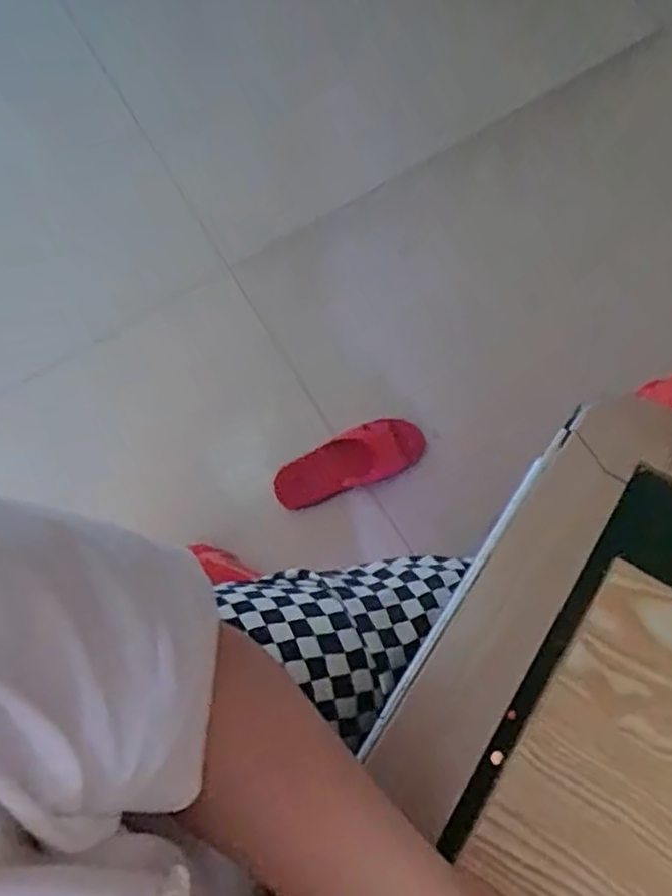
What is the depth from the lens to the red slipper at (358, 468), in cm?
123.8
